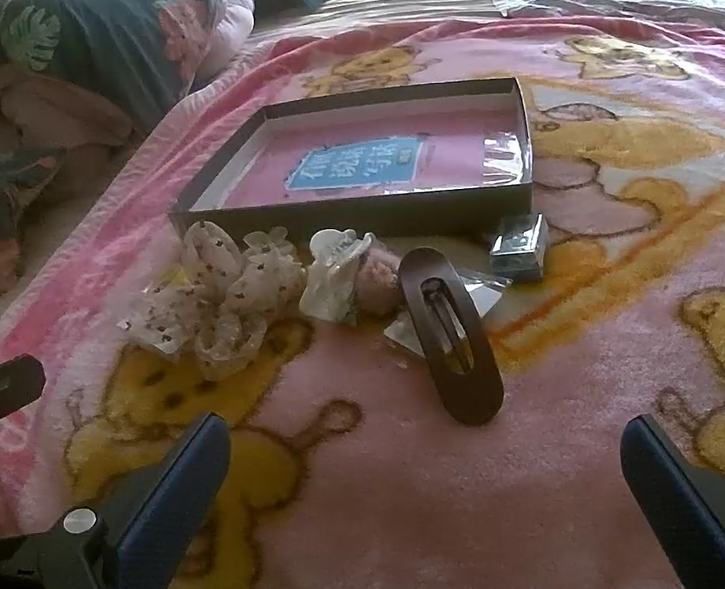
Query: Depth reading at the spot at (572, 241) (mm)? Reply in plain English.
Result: I'd say 314 mm.
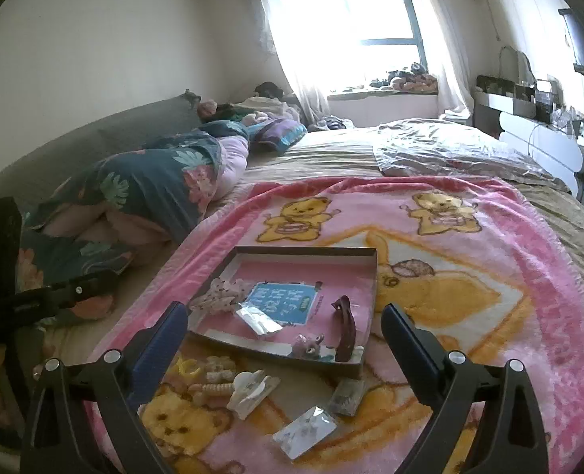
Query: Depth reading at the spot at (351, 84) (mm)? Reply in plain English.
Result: I'd say 2476 mm.
